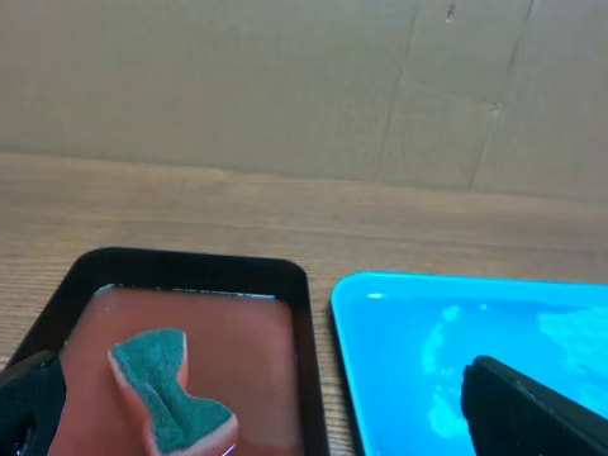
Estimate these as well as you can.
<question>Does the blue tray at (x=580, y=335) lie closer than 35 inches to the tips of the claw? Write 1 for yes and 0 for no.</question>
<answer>1</answer>
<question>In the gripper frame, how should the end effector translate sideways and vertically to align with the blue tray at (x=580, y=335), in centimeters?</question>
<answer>27.7 centimeters right, 16.8 centimeters down.</answer>
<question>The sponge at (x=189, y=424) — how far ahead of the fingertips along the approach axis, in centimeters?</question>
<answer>8.5 centimeters.</answer>
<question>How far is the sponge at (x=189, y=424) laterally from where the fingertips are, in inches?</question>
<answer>1.6 inches left.</answer>
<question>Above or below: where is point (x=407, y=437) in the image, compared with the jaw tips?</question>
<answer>Below.</answer>
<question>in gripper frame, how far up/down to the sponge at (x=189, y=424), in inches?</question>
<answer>4.9 inches down.</answer>
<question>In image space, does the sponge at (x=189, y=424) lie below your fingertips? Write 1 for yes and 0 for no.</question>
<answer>1.</answer>
